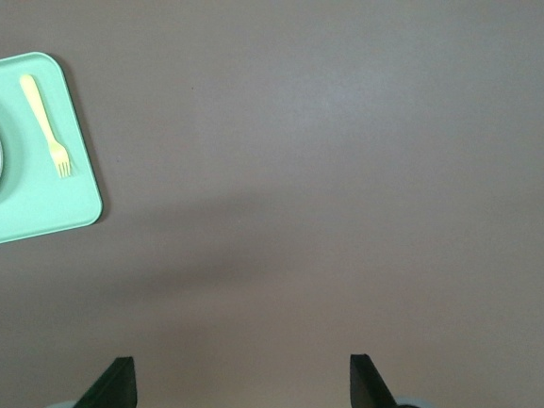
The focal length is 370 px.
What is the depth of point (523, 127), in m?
0.547
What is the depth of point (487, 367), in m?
0.635
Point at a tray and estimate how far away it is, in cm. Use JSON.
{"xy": [48, 203], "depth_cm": 58.3}
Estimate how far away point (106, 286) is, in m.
0.617
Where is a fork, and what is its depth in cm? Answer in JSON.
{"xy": [47, 126], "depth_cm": 55.6}
